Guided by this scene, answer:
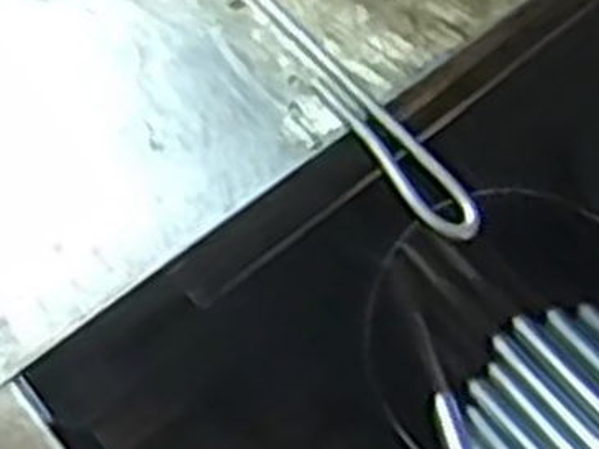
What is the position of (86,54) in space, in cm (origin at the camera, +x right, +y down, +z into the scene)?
(-10.7, -8.5, 63.5)

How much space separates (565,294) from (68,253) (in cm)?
35.8

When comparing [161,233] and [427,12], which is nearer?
[161,233]

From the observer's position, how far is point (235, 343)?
0.876 meters

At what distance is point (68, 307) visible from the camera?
1.906 ft

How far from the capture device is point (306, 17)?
2.164 ft

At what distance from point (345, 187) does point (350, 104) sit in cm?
4.2

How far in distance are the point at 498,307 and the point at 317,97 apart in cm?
19.9

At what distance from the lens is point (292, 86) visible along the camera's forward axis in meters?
0.641

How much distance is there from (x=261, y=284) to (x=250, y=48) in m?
0.259

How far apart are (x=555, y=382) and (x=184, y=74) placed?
0.275m

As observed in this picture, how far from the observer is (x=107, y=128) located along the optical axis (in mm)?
620

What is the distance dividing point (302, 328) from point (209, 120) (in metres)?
0.279

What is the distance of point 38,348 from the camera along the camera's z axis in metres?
0.573

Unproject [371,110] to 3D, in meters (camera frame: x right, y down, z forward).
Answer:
(0.036, -0.057, 0.636)

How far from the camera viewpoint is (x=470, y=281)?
0.777 metres

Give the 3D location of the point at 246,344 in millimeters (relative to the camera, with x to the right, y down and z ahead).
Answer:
(-36, 82, 877)

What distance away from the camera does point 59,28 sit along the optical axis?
2.103ft

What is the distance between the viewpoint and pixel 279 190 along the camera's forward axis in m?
0.644
